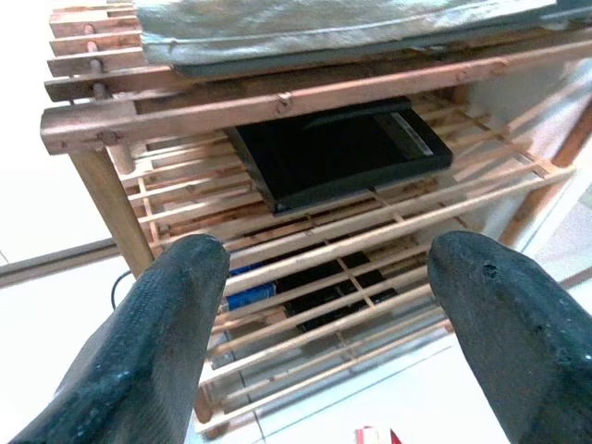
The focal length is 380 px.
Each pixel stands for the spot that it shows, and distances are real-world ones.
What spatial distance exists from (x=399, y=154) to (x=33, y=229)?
782 mm

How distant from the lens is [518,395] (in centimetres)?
6.9

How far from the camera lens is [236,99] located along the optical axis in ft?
0.83

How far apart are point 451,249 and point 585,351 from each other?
0.04 meters

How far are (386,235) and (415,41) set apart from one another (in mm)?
216

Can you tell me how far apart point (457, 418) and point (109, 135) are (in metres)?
0.79

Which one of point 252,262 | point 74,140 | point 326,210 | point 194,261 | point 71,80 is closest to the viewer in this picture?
point 194,261

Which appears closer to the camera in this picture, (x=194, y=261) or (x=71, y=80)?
(x=194, y=261)

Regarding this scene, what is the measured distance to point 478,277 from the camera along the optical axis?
0.08 metres

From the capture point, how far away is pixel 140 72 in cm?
27.5

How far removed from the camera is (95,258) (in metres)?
0.93

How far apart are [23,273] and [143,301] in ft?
3.44

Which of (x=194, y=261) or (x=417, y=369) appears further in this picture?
(x=417, y=369)

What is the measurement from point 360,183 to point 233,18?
0.28m

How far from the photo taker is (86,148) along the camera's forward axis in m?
0.23

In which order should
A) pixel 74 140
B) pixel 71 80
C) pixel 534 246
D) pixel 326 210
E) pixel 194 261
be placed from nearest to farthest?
pixel 194 261 → pixel 74 140 → pixel 71 80 → pixel 326 210 → pixel 534 246

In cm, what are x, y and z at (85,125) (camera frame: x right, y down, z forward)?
(-12.6, -5.5, 22.0)

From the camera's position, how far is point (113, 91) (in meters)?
0.27

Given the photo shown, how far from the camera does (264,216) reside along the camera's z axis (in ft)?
1.46

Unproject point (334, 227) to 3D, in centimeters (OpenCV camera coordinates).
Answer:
(4.5, 1.1, 43.0)

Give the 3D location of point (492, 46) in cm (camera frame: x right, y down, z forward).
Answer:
(17.9, -15.6, 33.5)

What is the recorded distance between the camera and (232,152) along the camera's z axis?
54.0cm

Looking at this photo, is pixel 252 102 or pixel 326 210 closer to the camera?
pixel 252 102
